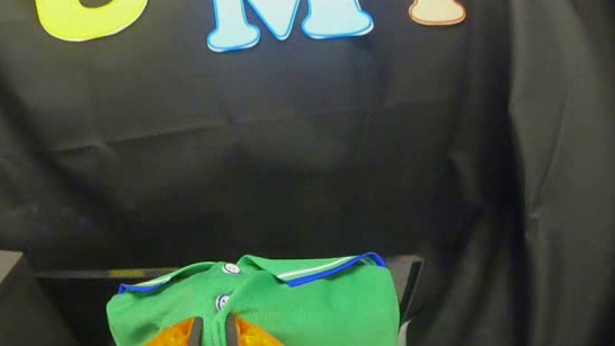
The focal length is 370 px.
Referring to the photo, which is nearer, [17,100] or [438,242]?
[17,100]

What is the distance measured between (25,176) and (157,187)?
367 mm

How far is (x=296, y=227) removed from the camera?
36.05 inches

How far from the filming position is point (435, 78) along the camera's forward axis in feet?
2.80

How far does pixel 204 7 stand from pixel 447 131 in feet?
2.25

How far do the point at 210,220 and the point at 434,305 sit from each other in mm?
805

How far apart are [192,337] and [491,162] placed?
98.3 centimetres

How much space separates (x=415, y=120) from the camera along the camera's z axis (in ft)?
2.88

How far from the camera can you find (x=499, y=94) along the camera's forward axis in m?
0.82

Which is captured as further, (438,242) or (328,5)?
(438,242)

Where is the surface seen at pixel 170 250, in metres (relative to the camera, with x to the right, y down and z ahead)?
(-0.351, 0.236, 0.897)

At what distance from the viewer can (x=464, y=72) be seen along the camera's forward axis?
876 millimetres

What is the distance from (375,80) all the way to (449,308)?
81.5 centimetres

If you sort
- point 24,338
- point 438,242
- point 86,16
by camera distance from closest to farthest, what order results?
point 24,338 < point 86,16 < point 438,242

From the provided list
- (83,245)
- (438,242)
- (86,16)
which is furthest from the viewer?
(438,242)

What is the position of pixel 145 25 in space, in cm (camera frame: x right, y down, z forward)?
(-33.8, -37.9, 69.4)

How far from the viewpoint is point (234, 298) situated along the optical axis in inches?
5.68

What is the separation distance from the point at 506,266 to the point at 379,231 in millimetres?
393

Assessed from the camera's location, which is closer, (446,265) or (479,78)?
(479,78)

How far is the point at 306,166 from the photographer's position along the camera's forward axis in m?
0.85

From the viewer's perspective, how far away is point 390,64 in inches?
31.59

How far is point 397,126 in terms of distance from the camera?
869mm

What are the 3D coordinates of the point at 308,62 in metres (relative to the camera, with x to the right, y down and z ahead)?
(0.009, -0.270, 0.763)
